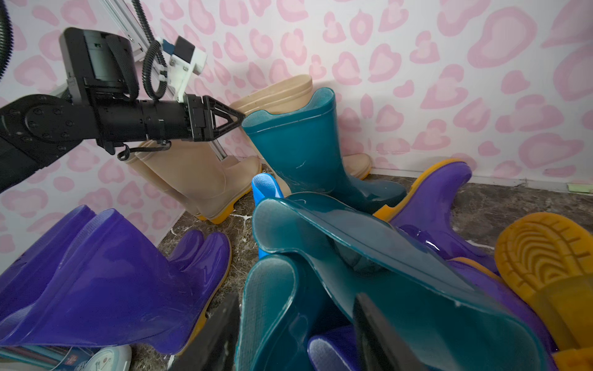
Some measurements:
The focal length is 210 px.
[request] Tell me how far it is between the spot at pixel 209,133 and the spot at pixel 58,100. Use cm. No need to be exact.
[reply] 16 centimetres
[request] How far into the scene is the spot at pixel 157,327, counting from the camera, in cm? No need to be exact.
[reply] 35 centimetres
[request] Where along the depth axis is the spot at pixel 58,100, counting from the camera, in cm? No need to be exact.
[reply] 23 centimetres
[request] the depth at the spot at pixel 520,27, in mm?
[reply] 285 millimetres
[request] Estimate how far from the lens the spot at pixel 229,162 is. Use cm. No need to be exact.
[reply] 73 centimetres
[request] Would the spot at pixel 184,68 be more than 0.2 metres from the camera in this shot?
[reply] yep
